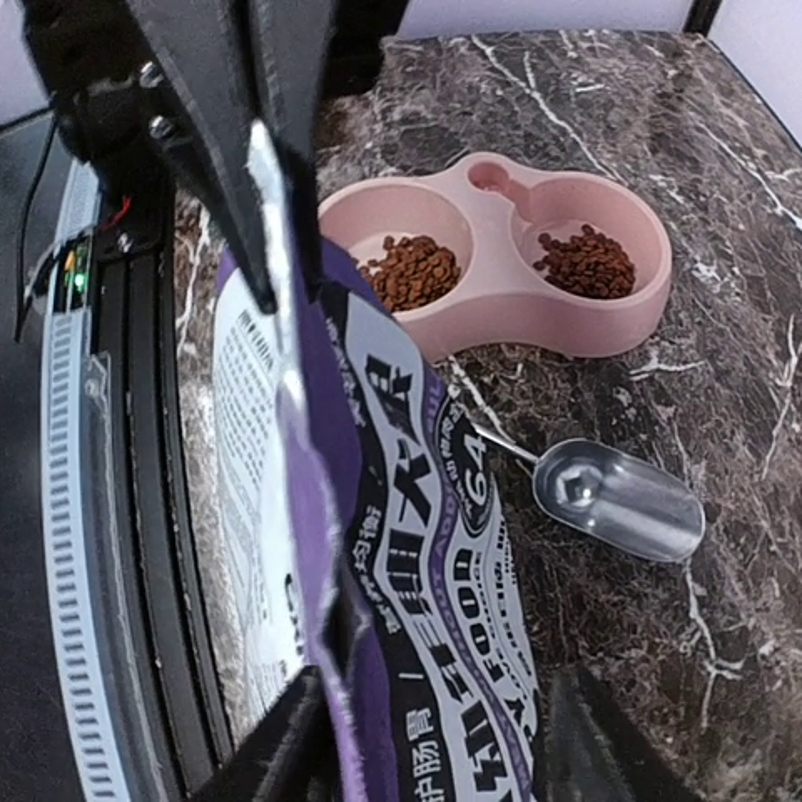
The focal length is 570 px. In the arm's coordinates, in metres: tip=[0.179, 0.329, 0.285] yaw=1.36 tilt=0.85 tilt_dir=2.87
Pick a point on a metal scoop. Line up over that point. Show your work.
Metal scoop: pixel (588, 485)
Where the gripper would land: (419, 651)
Offset right in the image ≈ 0.106 m
Offset up in the image ≈ 0.102 m
Image right, in the arm's axes = (cos(yaw), sin(yaw)) = (cos(1.36), sin(1.36)) = (0.209, 0.978)
Image up, in the arm's axes = (-sin(yaw), cos(yaw)) = (-0.978, 0.209)
Move = offset right · image right + offset up · image up = 0.106 · (0.209, 0.978) + 0.102 · (-0.978, 0.209) = (-0.078, 0.125) m
Target = tip + move = (0.179, 0.329) + (-0.078, 0.125) = (0.101, 0.454) m
Length of the move = √((-0.078)² + 0.125²) = 0.147 m
Lined up before moving (within 0.02 m)? 0.147 ≥ 0.02, so no
